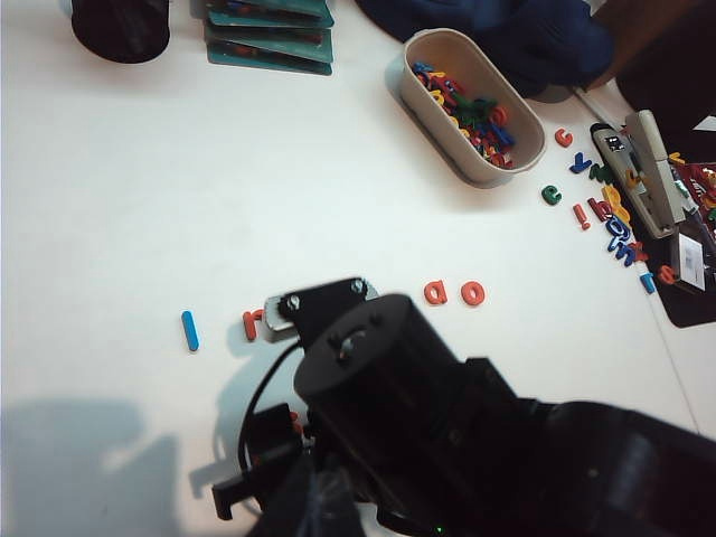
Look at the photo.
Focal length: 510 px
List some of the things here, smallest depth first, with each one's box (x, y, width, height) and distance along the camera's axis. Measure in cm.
1. green packet: [207, 3, 128, 25]; 51.1 cm
2. red letter o: [461, 281, 25, 26]; 51.2 cm
3. green packet: [207, 41, 125, 34]; 51.6 cm
4. green packet: [205, 21, 128, 42]; 54.8 cm
5. dark blue cloth: [357, 0, 256, 96]; 58.7 cm
6. beige plastic container: [401, 28, 145, 158]; 59.4 cm
7. stapler: [591, 110, 95, 129]; 65.0 cm

